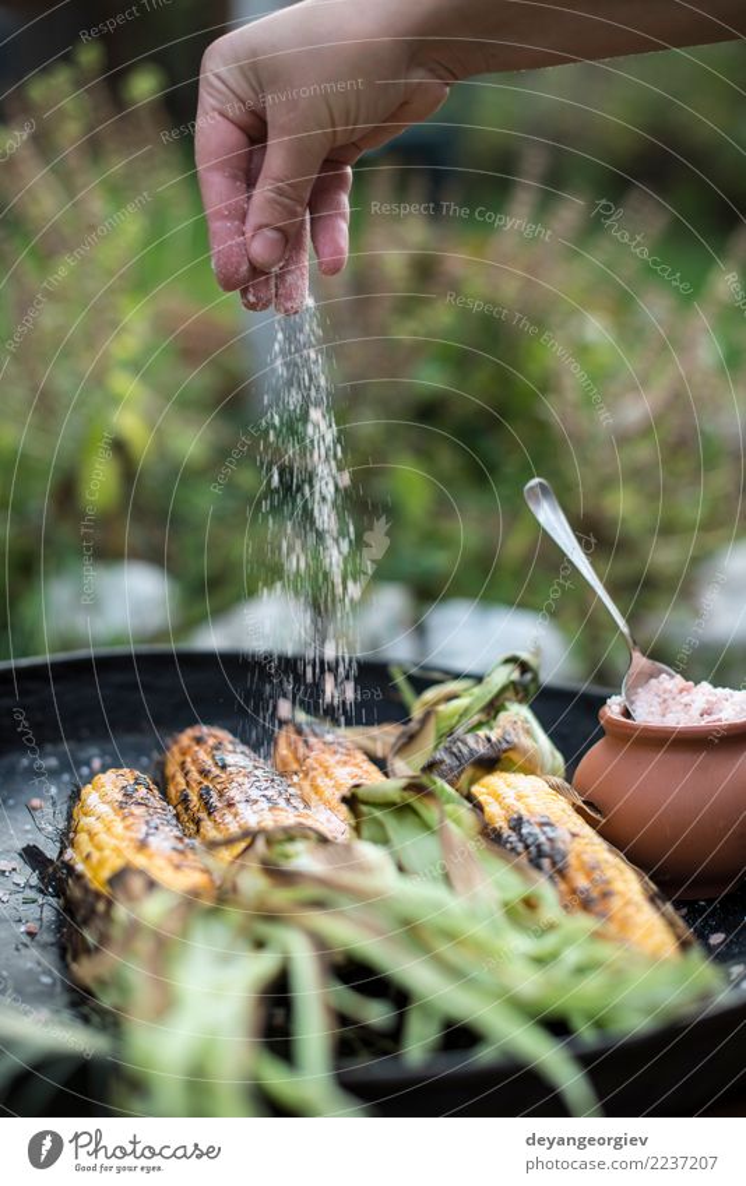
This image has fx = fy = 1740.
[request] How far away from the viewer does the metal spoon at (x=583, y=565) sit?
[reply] Roughly 77 cm.
